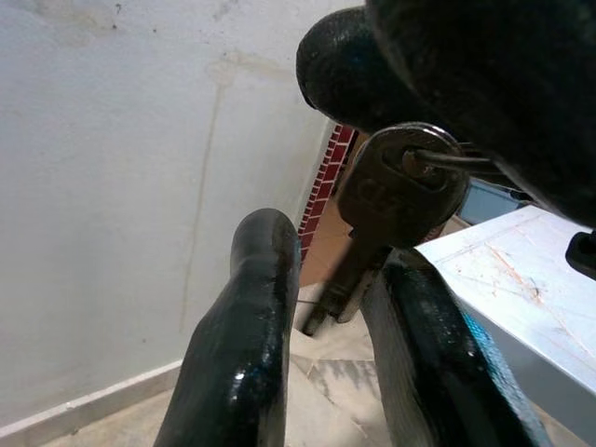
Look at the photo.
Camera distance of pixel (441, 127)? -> about 0.065 m
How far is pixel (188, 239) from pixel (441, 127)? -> about 0.731 m
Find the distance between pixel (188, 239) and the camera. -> about 0.749 m
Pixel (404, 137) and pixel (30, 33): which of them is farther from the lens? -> pixel (30, 33)
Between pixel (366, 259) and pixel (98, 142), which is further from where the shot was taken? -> pixel (98, 142)
